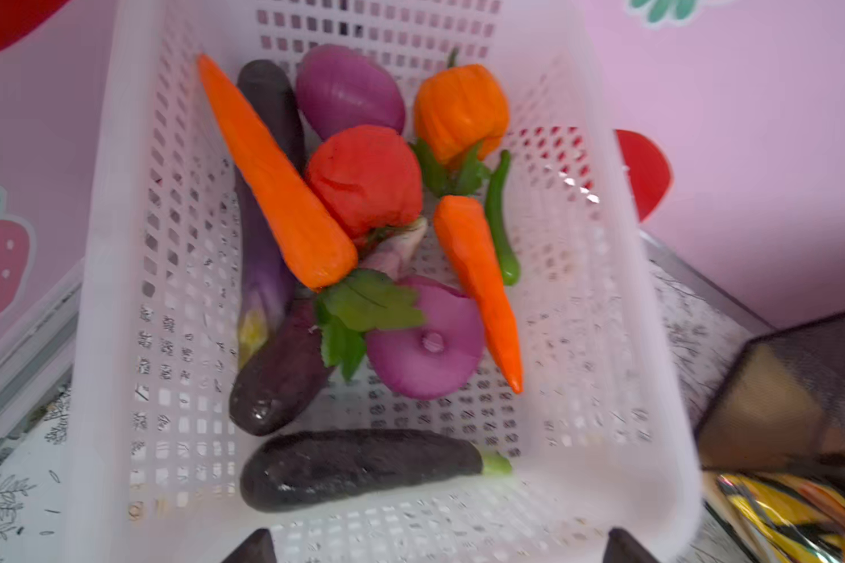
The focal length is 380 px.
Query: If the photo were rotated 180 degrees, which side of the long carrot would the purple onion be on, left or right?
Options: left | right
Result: left
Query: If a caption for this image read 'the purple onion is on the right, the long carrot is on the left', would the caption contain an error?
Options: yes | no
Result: no
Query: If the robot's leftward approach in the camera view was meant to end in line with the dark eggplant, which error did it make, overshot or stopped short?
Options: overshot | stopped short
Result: stopped short
